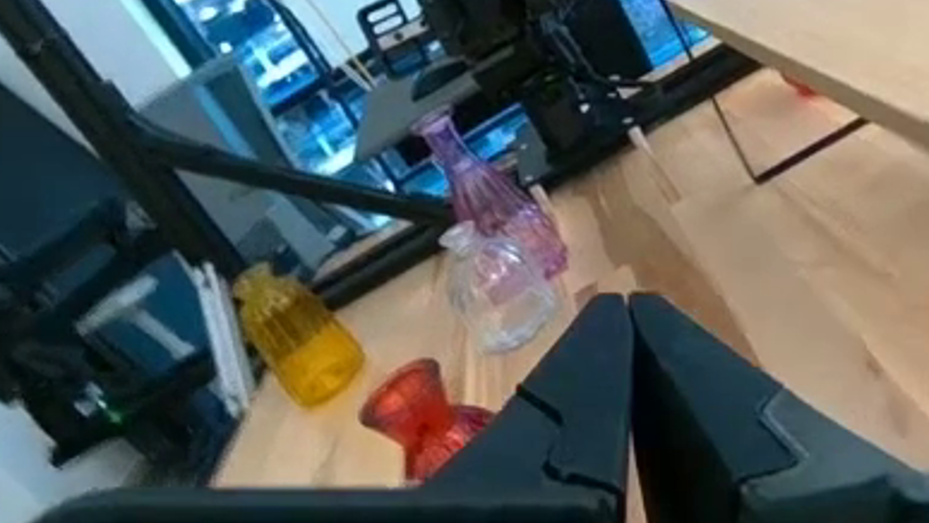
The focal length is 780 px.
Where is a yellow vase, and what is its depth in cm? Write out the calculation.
Position in the image: (313, 356)
Endpoints: (243, 277), (340, 386)
Size in pixels = sqrt((340 - 243)^2 + (386 - 277)^2) = 146 px
True size: about 11.4 cm
Depth = focal length * true size / size in pixels = 780 * 11.4 / 146 = 60.9 cm
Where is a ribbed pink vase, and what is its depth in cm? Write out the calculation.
Position in the image: (495, 205)
Endpoints: (416, 128), (557, 273)
Size in pixels = sqrt((557 - 416)^2 + (273 - 128)^2) = 202 px
True size: about 15.0 cm
Depth = focal length * true size / size in pixels = 780 * 15.0 / 202 = 57.9 cm
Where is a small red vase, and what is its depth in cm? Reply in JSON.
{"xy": [409, 413], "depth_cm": 30.9}
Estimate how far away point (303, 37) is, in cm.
346.1
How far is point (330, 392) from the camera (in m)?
0.612
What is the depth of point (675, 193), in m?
0.597
